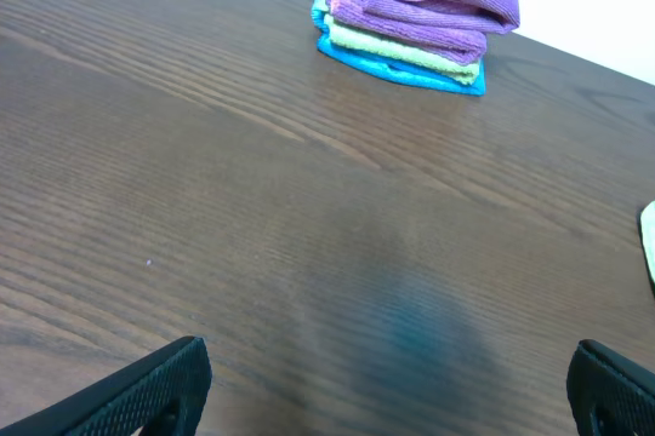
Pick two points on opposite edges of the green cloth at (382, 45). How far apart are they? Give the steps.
Physical size ≈ 14.8 cm
Opposite edges: (329, 28), (477, 76)
Apparent size = √((477 - 329)² + (76 - 28)²) = 156 px
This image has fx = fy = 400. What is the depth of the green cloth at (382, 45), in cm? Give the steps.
Distance from the camera = focal length · physical size / apparent size = 400 · 14.8 / 156 = 37.9 cm
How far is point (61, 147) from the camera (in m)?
0.248
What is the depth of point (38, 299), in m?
0.190
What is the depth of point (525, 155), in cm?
36.5
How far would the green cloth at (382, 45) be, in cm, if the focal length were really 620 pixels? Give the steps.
Distance from the camera = focal length · physical size / apparent size = 620 · 14.8 / 156 = 58.8 cm
